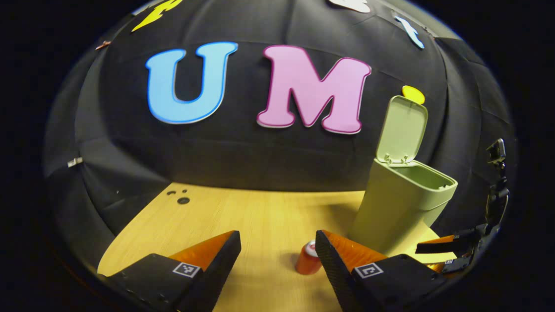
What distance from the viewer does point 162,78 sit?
0.378 metres

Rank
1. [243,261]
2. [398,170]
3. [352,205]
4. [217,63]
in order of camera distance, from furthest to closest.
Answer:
[352,205], [217,63], [398,170], [243,261]

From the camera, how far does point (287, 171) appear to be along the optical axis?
1.987 ft

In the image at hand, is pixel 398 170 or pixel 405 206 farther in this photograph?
pixel 398 170

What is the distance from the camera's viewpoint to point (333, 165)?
59.4cm

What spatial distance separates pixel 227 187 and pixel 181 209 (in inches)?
8.91

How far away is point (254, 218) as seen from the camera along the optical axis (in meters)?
0.501

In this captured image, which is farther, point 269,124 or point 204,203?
point 204,203

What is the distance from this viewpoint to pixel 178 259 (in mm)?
73

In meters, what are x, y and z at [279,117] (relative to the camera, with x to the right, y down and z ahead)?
(0.008, -0.139, 0.495)

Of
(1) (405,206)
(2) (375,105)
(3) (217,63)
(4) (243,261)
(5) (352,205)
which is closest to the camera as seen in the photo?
(1) (405,206)

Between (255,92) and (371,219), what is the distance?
522mm

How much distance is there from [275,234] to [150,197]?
25.15 inches

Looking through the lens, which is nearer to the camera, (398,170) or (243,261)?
(243,261)

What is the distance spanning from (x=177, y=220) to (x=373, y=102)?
2.731 feet

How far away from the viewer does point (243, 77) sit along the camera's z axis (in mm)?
430

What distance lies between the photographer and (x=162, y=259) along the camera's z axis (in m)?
0.061

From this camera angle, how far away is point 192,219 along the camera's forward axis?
0.446m

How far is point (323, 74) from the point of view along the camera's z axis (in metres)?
0.432

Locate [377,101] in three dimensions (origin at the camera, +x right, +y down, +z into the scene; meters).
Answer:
(0.362, -0.229, 0.465)

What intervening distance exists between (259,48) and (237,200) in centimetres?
62.8

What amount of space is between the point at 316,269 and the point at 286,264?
0.297 ft

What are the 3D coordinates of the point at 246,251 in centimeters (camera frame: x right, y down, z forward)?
(-8.4, 29.2, 35.4)
